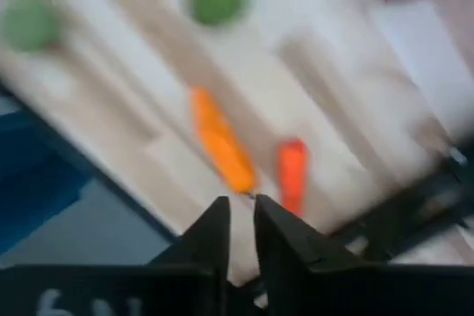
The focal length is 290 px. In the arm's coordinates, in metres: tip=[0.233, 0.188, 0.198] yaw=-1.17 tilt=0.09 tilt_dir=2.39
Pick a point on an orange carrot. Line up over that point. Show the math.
Orange carrot: at (220, 145)
Where the gripper would land: (243, 99)
Offset right in the image: about -0.021 m
Offset up in the image: about -0.040 m
Image right, in the arm's axes = (cos(yaw), sin(yaw)) = (cos(-1.17), sin(-1.17)) = (0.390, -0.921)
Image up, in the arm's axes = (-sin(yaw), cos(yaw)) = (0.921, 0.390)
Move = offset right * image right + offset up * image up = -0.021 * (0.390, -0.921) + (-0.040) * (0.921, 0.390) = (-0.045, 0.004) m
Target = tip + move = (0.233, 0.188) + (-0.045, 0.004) = (0.188, 0.192) m
Distance to move = sqrt((-0.045)^2 + 0.004^2) = 0.045 m
Lined up already (within 0.02 m)? 0.045 >= 0.02, so no
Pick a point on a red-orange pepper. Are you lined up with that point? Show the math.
Red-orange pepper: at (292, 176)
Where the gripper would land: (243, 99)
Offset right in the image: about 0.058 m
Offset up in the image: about -0.081 m
Image right, in the arm's axes = (cos(yaw), sin(yaw)) = (cos(-1.17), sin(-1.17)) = (0.390, -0.921)
Image up, in the arm's axes = (-sin(yaw), cos(yaw)) = (0.921, 0.390)
Move = offset right * image right + offset up * image up = 0.058 * (0.390, -0.921) + (-0.081) * (0.921, 0.390) = (-0.052, -0.085) m
Target = tip + move = (0.233, 0.188) + (-0.052, -0.085) = (0.181, 0.103) m
Distance to move = sqrt((-0.052)^2 + (-0.085)^2) = 0.100 m
Lined up (within 0.02 m)? 0.100 >= 0.02, so no
